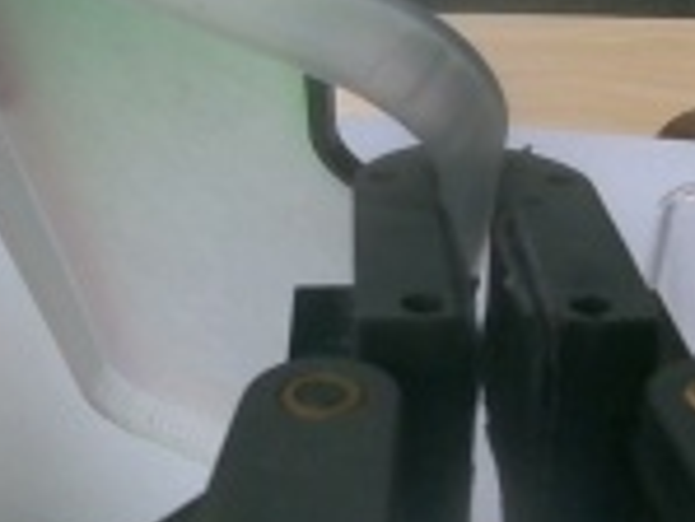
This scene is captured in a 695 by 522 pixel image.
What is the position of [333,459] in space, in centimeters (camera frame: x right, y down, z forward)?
(-0.1, 1.2, 6.6)

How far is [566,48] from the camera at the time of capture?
470mm

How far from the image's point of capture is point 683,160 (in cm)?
37.8

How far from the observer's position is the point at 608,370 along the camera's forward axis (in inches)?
3.08

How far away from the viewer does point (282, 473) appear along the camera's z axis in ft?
0.211

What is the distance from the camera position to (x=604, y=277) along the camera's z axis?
0.276 ft

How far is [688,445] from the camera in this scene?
0.067 metres

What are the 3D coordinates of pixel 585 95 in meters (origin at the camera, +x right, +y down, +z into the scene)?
(0.106, -0.074, 0.446)

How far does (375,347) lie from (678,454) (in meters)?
0.025

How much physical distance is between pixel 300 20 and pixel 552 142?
0.326m

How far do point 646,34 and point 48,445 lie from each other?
1.023ft

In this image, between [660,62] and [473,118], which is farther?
[660,62]

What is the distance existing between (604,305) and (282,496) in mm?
32

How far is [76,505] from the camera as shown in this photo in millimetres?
355

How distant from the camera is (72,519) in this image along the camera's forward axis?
35.1cm

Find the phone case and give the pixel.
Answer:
[132,128]
